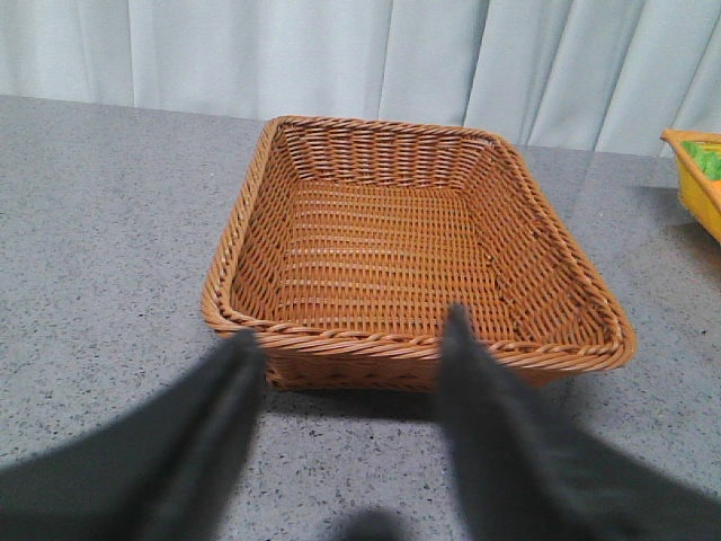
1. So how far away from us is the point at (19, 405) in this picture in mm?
roughly 308 mm
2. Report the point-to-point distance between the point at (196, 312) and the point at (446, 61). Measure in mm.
roughly 474 mm
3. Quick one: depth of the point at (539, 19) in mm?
roughly 671 mm
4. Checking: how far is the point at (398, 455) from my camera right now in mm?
roughly 305 mm
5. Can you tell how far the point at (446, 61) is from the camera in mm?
roughly 700 mm
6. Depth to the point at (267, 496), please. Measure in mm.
roughly 276 mm
